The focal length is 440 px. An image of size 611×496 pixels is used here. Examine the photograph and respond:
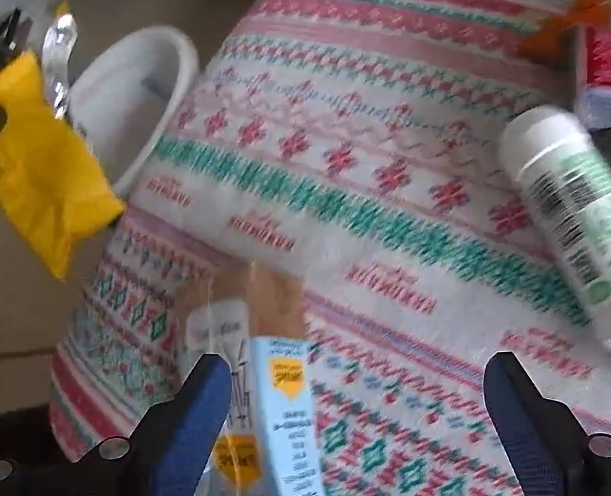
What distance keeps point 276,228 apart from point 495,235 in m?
0.101

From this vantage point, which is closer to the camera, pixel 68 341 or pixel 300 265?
pixel 300 265

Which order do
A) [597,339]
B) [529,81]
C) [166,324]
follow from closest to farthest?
[597,339]
[529,81]
[166,324]

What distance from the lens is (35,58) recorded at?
0.200 meters

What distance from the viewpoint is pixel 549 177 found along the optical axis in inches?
5.46

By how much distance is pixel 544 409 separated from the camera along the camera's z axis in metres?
0.079

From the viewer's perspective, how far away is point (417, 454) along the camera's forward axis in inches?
6.15

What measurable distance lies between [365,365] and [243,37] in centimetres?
22.1

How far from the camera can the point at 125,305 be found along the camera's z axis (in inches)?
9.09

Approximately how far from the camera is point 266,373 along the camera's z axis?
0.155 meters

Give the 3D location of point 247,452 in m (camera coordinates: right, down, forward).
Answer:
(-0.023, 0.073, 0.145)

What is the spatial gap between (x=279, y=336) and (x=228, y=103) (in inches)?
5.81

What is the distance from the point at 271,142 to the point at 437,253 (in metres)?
0.107

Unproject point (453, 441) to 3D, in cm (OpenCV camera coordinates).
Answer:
(5.6, 7.7, 15.3)

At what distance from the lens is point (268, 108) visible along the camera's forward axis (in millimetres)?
236

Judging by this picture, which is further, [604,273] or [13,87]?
[13,87]

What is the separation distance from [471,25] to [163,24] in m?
0.863

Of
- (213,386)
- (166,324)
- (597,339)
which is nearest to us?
(213,386)

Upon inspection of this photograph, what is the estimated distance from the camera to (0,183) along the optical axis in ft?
0.668

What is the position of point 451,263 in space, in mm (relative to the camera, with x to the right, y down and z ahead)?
(61, 6, 176)

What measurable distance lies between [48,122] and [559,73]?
0.883ft

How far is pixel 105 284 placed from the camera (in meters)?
0.244

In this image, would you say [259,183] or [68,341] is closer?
[259,183]
